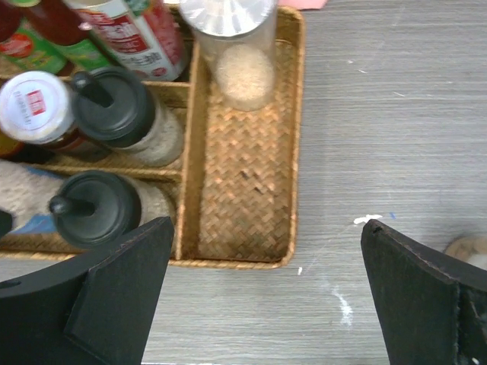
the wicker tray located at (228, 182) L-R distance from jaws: 42 mm left
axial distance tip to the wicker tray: 151 mm
